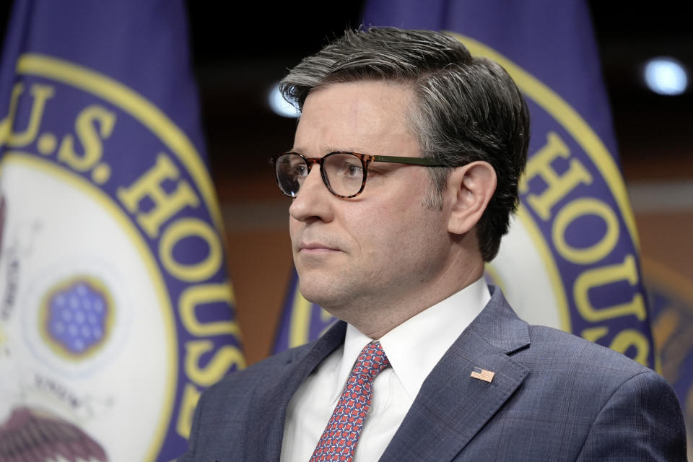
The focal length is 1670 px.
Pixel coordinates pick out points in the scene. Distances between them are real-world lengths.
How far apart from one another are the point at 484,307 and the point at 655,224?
304 centimetres

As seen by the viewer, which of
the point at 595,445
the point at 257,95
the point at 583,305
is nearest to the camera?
the point at 595,445

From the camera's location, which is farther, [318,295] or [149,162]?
[149,162]

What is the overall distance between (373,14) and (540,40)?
47 centimetres

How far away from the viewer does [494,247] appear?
3.29 m

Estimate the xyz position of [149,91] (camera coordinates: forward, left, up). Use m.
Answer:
(4.62, 0.54, 0.39)

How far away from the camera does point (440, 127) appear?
2.99 m

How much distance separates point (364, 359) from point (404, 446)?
390 mm

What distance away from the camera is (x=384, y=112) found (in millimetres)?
2955

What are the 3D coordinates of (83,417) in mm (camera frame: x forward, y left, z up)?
(4309, 678, -481)

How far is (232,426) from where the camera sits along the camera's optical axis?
10.6 ft

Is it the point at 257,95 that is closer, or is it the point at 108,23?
the point at 108,23

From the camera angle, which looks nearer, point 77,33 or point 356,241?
point 356,241

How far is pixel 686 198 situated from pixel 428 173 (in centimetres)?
317

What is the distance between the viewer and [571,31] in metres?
4.35

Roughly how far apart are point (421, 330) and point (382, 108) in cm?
40

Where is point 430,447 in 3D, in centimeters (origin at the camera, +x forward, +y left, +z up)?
(257, -13, -33)

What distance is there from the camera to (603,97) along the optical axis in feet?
14.1

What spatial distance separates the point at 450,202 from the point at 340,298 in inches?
11.7

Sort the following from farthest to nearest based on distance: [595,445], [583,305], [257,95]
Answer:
[257,95] → [583,305] → [595,445]

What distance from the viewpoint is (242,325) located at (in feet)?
21.4

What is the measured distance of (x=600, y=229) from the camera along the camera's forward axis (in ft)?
13.5

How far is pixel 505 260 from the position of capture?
411 cm
